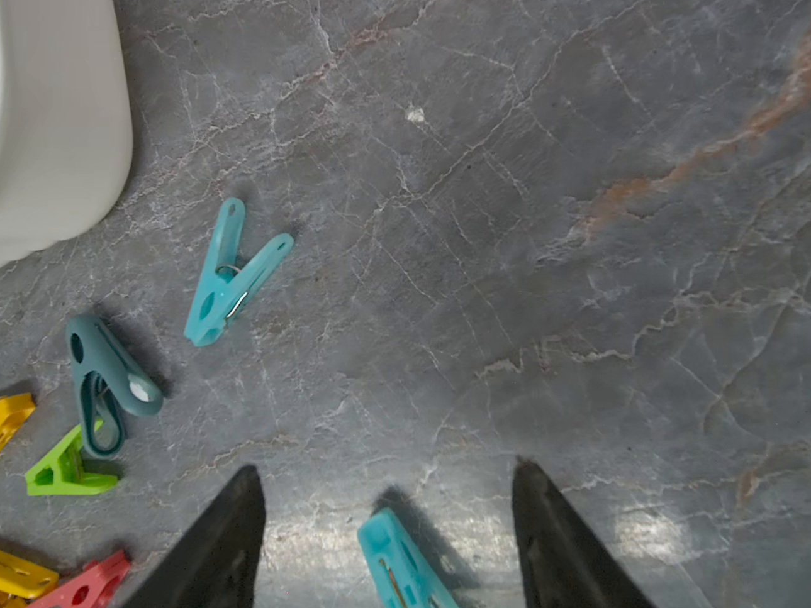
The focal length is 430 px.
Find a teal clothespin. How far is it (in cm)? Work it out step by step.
Pixel: (409, 577)
Edge pixels: (384, 606), (435, 571)
Size in the image = √((435 - 384)² + (606 - 571)²) = 62 px
True size ≈ 2.1 cm
Depth = focal length × true size / size in the image = 430 × 2.1 / 62 = 14.6 cm
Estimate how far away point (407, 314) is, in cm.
15.5
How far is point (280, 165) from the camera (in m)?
0.17
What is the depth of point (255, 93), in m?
0.18
